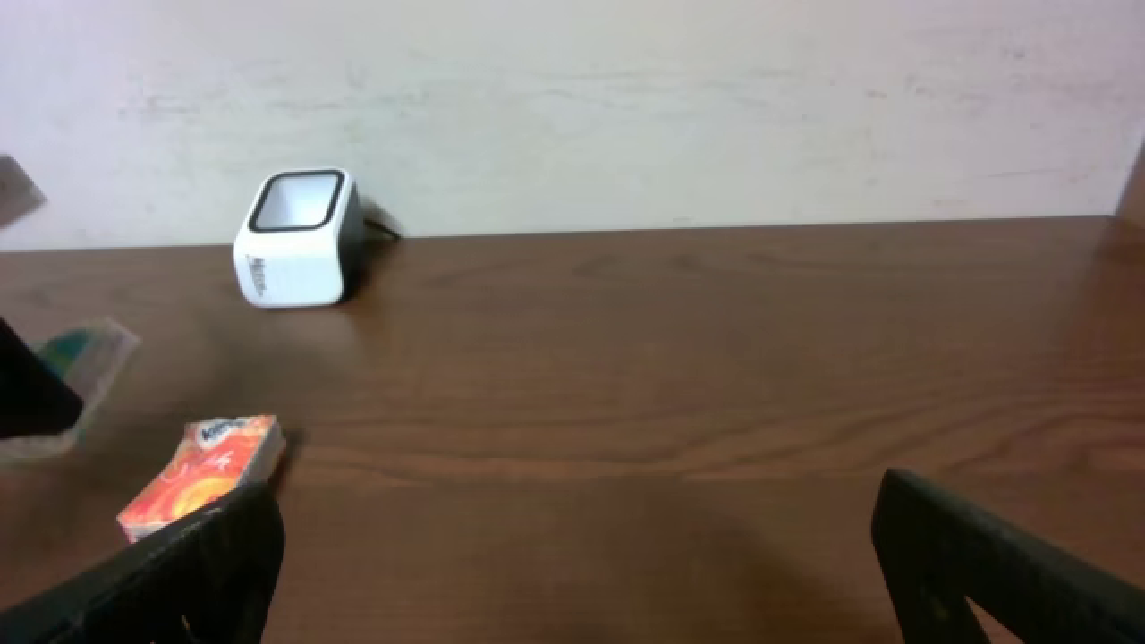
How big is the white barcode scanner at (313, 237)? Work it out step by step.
Real span: about 10.2 cm
Endpoints: (237, 237), (362, 237)
Span in pixels = 362 - 237 = 125 px
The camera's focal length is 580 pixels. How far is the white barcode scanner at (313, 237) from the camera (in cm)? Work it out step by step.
Distance from the camera = focal length * real span / span in pixels = 580 * 10.2 / 125 = 47.3 cm
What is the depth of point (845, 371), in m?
0.391
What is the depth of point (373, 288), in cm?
52.3
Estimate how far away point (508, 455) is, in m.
0.337
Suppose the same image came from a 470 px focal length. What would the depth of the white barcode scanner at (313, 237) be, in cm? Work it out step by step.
Distance from the camera = focal length * real span / span in pixels = 470 * 10.2 / 125 = 38.4 cm
